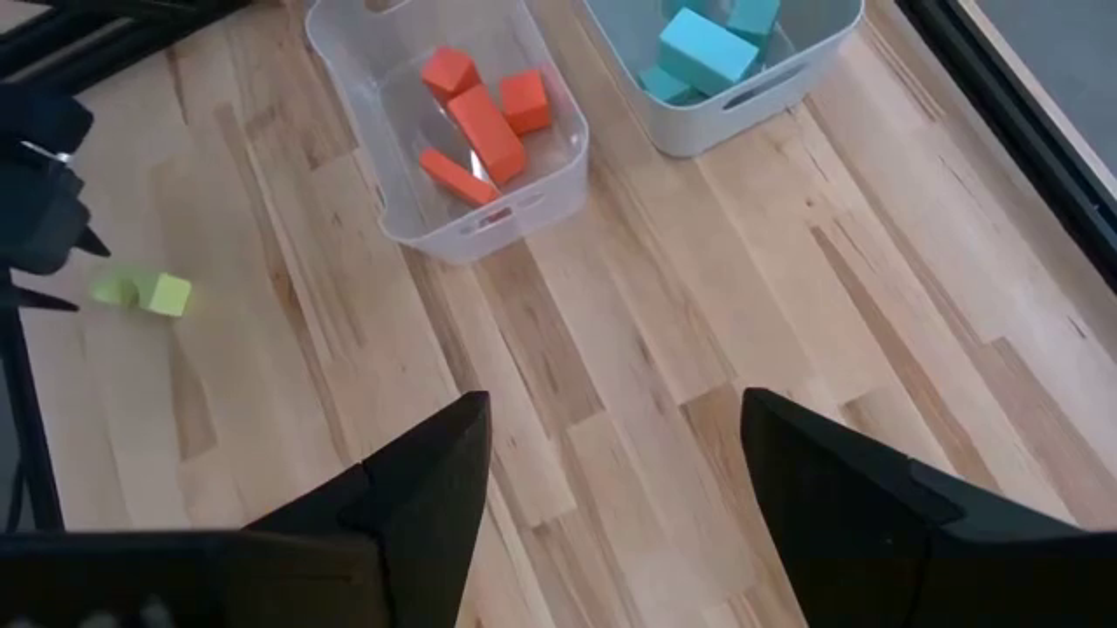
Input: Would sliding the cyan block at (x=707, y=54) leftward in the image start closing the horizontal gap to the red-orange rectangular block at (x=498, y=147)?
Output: yes
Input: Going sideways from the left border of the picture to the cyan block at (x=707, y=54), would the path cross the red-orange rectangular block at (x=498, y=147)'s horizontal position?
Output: yes
